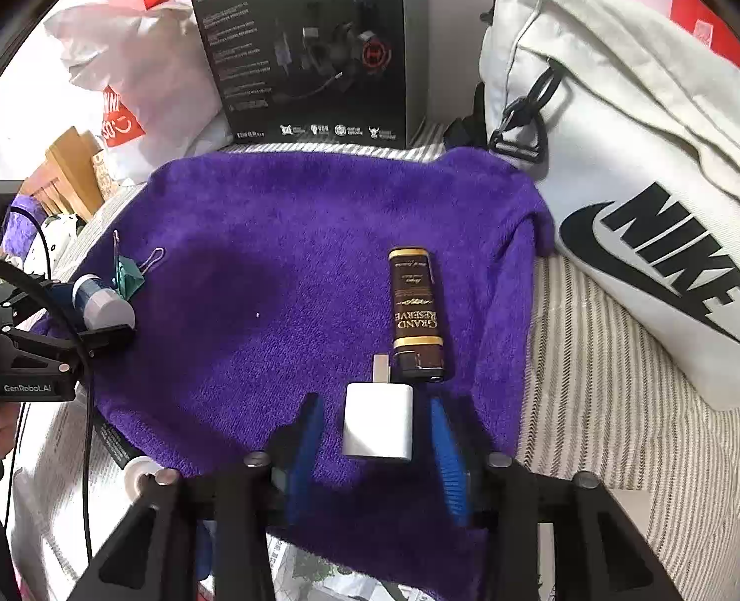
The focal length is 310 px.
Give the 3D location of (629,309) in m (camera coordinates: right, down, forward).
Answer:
(0.166, 0.002, 0.144)

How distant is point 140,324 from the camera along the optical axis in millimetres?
172

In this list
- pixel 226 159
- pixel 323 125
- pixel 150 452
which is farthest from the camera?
pixel 323 125

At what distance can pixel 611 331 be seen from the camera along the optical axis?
146 millimetres

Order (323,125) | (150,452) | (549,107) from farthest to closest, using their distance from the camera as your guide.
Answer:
(323,125)
(549,107)
(150,452)

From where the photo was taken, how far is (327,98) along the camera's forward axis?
0.24 meters

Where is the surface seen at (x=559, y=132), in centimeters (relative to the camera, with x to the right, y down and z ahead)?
(9.7, -9.1, 11.9)

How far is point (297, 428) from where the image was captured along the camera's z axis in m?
0.09

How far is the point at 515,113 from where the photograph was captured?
124 millimetres

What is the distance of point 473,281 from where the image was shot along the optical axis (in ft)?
0.55

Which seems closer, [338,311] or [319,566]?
[319,566]

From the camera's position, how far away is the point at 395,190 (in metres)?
0.19

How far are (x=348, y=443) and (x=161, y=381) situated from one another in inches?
5.00

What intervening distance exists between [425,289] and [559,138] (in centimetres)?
11.3

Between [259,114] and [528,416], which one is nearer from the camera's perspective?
[528,416]

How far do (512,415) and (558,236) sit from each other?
4.86 inches

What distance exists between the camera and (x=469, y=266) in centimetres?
17.2

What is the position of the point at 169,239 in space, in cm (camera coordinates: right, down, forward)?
(-17.3, -5.5, 21.9)

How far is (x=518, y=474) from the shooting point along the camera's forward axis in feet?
0.20

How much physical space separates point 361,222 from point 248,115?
214mm

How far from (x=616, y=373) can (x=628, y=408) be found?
0.02m

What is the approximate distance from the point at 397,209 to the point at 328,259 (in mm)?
56
